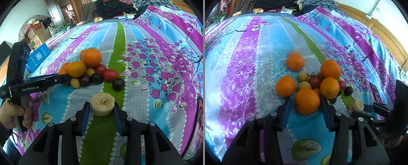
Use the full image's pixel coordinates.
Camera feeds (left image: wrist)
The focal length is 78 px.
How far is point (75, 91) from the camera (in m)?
0.16
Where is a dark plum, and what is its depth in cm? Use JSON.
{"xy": [117, 84], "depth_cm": 13.9}
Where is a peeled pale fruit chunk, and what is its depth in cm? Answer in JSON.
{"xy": [102, 105], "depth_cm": 10.6}
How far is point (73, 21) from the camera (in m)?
2.77
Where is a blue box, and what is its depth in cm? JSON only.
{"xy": [38, 57], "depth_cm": 30.4}
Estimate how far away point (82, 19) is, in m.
1.32
